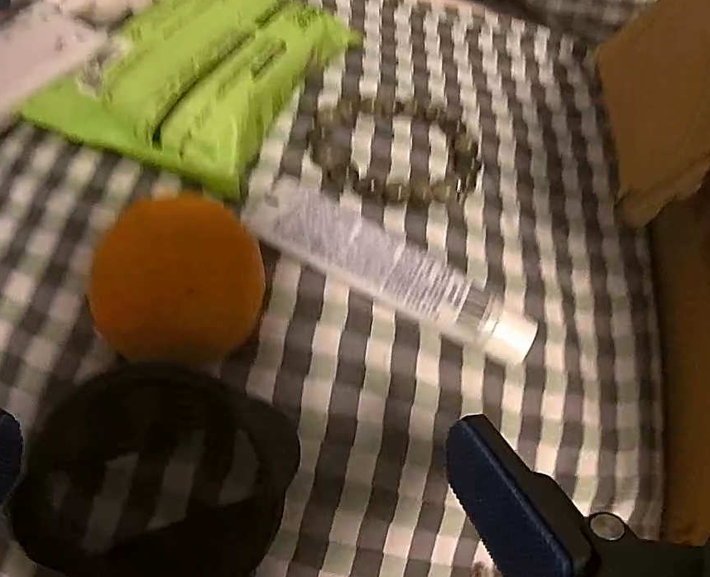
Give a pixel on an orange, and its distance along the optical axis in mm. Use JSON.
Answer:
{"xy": [178, 275], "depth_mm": 142}

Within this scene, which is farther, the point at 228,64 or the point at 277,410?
the point at 228,64

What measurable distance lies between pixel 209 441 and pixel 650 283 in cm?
20.7

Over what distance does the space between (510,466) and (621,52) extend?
22.6cm

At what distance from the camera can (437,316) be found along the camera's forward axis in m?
0.18

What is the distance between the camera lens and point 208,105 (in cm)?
17.9

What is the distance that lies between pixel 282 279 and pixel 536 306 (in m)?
0.11

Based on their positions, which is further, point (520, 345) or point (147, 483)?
point (520, 345)

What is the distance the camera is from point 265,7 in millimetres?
215

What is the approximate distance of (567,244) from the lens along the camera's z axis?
0.23 metres

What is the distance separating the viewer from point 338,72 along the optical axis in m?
0.25

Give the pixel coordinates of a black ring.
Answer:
(153, 506)

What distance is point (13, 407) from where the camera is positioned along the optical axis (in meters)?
0.13

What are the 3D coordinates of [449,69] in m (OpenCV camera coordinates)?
(0.060, -0.124, 0.275)

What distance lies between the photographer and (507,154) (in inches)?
9.76

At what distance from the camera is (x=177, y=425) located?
15.0cm

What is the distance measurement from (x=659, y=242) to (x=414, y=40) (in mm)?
179

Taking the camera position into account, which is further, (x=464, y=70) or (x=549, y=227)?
(x=464, y=70)

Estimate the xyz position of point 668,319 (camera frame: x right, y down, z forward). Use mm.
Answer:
(148, 15, 206)
